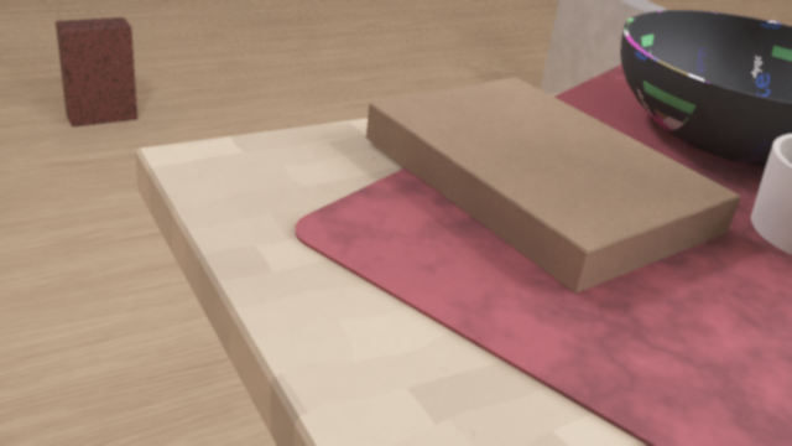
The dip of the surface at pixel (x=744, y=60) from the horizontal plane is 57 degrees.
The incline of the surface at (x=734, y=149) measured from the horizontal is 43 degrees.
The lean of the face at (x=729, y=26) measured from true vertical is 6 degrees.
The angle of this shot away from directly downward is 59 degrees.
